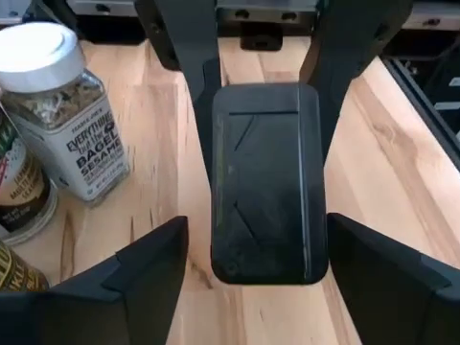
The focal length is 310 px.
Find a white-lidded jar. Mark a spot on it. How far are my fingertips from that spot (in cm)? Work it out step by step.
Where the fingertips would meet: at (260, 229), depth: about 11.0 cm
White-lidded jar: at (53, 97), depth: about 15.3 cm
Forward = object depth - fingertip depth = 15.3 - 11.0 = 4.3 cm
Right of the fingertips: about -9.9 cm
Down from the fingertips: about -5.8 cm
Straight-line distance = sqrt(forward^2 + right^2 + down^2) = sqrt(4.3^2 + (-9.9)^2 + (-5.8)^2) = 12.3 cm
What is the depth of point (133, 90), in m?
0.301
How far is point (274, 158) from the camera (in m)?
0.085
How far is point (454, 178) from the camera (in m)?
0.248
